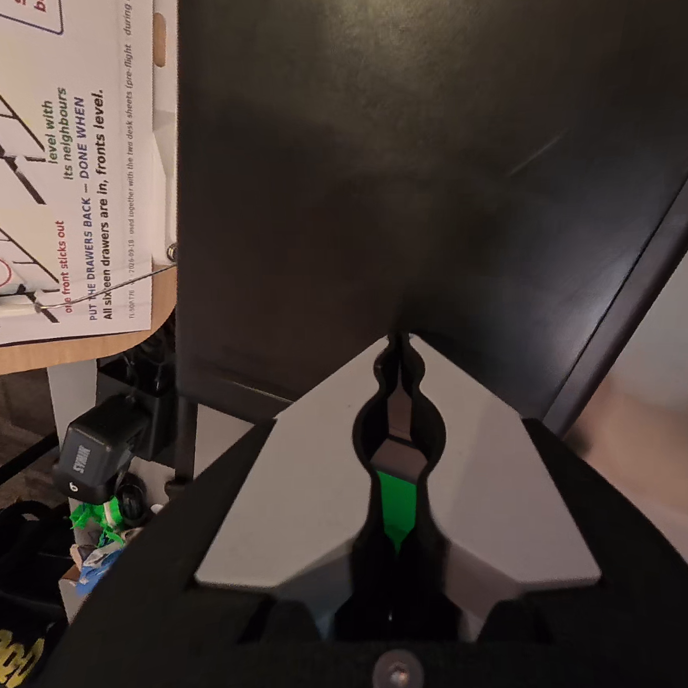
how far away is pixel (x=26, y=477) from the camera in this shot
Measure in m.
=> 1.735
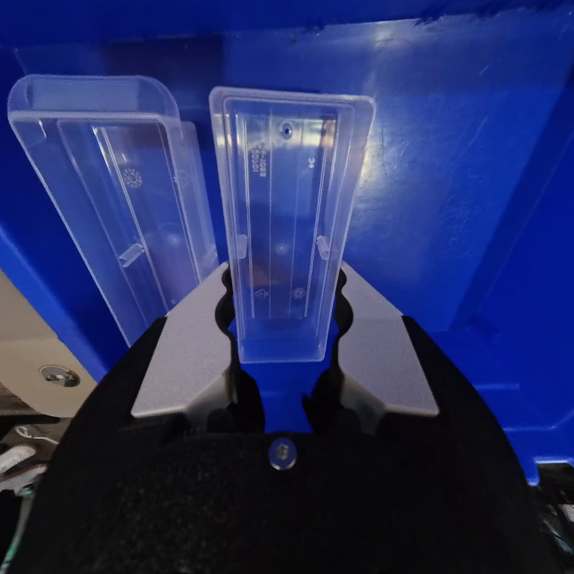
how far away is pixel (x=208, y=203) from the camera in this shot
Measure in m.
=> 0.142
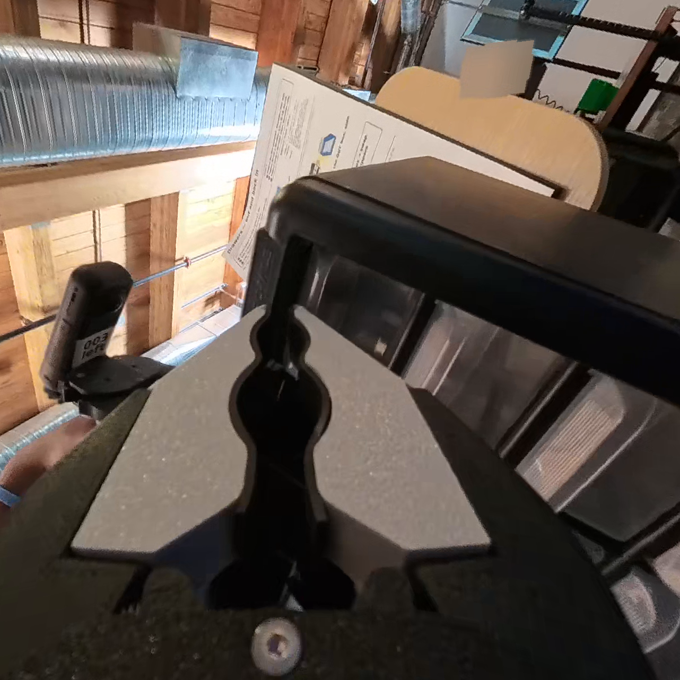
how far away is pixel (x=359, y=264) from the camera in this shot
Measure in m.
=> 0.142
